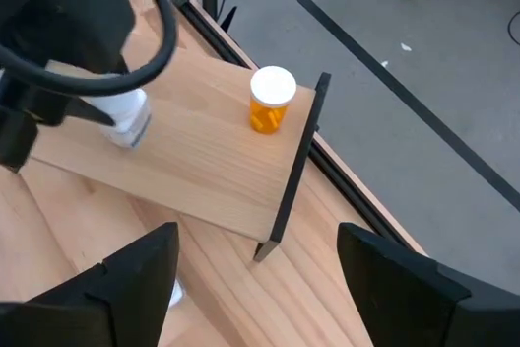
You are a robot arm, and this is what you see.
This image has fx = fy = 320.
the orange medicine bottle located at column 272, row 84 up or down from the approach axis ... up
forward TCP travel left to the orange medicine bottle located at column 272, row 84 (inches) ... 9
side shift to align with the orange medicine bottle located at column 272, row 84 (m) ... 0.03 right
